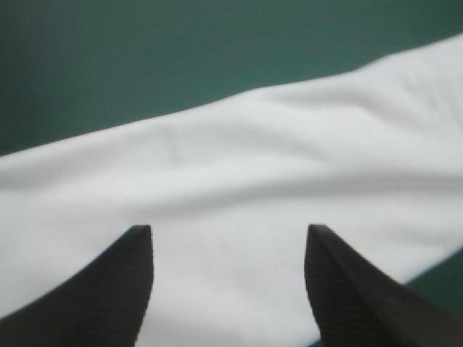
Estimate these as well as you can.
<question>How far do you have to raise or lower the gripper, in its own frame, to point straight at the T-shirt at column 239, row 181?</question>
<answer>Move the gripper 3.3 cm down.</answer>
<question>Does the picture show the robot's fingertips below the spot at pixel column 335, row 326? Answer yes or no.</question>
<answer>No.</answer>
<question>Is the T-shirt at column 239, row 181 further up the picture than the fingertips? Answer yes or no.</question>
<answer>Yes.</answer>
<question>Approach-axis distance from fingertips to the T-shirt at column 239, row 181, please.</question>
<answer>Close to 12.4 cm.</answer>
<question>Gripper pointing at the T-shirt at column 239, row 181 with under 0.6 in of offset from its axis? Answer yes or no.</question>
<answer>No.</answer>
